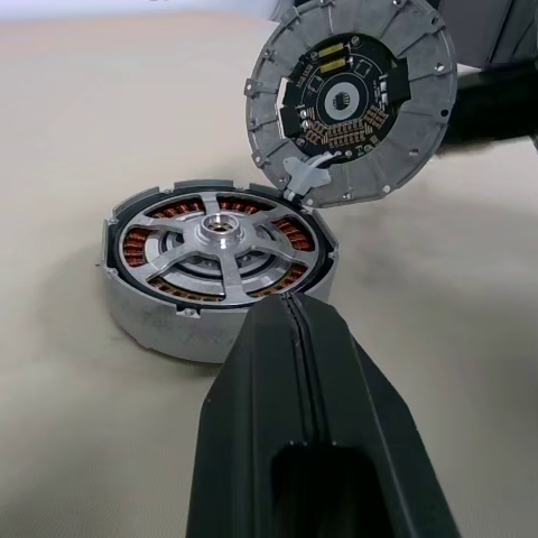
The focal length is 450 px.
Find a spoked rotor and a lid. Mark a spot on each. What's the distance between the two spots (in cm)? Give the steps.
Spoked rotor: pixel (216, 248), depth: about 18.3 cm
Lid: pixel (351, 102), depth: about 18.3 cm
Offset in the image plane: about 8.2 cm
Depth offset = 18.3 - 18.3 = 0.0 cm
Total distance = sqrt(offset in the image plane^2 + depth offset^2) = sqrt(8.2^2 + 0.0^2) = 8.2 cm
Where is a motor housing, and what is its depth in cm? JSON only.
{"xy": [214, 270], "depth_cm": 17.9}
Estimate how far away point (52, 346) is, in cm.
17.7
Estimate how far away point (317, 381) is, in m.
0.07
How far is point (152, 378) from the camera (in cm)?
16.9
